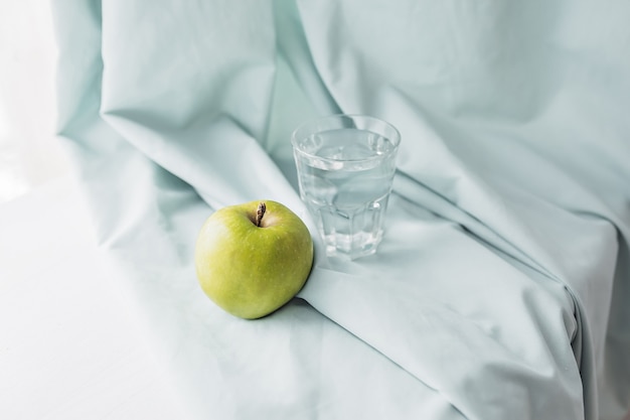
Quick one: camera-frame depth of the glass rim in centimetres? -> 75.6
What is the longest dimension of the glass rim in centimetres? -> 8.1
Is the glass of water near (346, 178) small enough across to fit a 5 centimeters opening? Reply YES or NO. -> NO
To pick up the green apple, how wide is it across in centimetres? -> 7.9
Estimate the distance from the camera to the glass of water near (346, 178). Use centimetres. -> 69.5
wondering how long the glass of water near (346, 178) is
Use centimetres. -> 10.5
